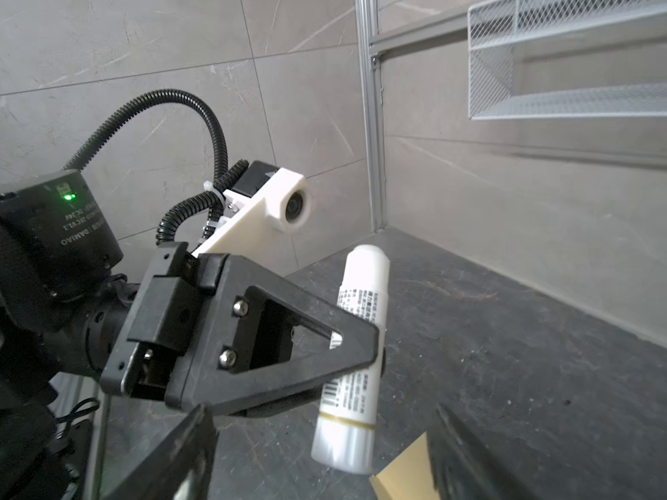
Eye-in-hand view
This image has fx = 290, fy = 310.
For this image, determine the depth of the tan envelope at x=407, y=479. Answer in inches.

It's roughly 12.4 in from the lens.

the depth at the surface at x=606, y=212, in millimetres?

About 440 mm.

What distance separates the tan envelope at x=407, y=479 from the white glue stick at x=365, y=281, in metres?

It's about 0.285 m.

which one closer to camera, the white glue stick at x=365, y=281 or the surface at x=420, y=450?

Closer: the white glue stick at x=365, y=281

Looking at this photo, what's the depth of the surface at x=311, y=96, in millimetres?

The camera is 677 mm from the surface at x=311, y=96.

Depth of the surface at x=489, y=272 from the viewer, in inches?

Roughly 23.3 in from the viewpoint.

